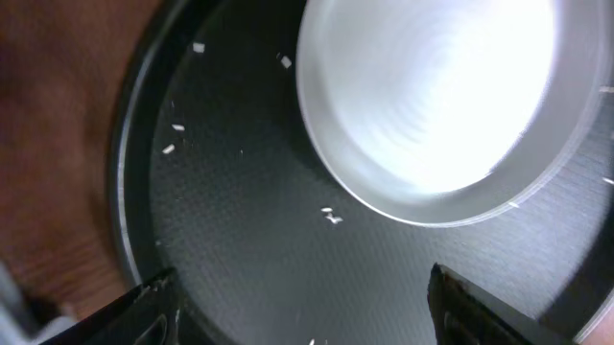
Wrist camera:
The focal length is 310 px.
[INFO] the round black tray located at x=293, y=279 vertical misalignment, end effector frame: down: 3.3 inches
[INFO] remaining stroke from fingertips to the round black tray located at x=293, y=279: 3.4 inches
